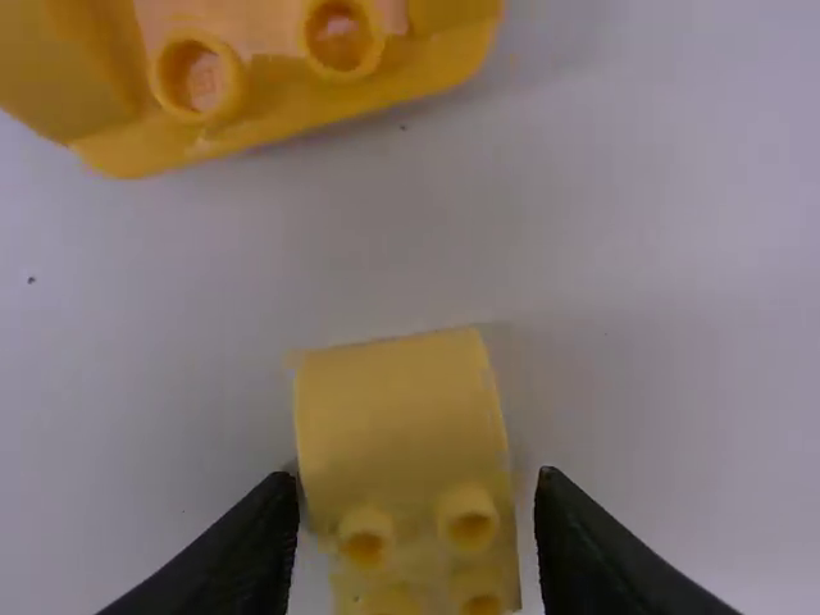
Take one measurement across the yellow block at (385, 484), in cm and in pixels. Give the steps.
True size ≈ 3.2 cm
Edges: (305, 495), (510, 467)
Size in the image = √((510 - 305)² + (495 - 467)²) = 207 px
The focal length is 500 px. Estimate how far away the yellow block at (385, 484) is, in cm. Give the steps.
Distance = focal length × true size / size in the image = 500 × 3.2 / 207 = 7.7 cm
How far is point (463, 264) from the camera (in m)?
0.083
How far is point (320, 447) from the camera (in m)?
0.077
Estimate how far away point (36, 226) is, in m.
0.075
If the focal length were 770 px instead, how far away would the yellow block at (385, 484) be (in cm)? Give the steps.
Distance = focal length × true size / size in the image = 770 × 3.2 / 207 = 11.9 cm
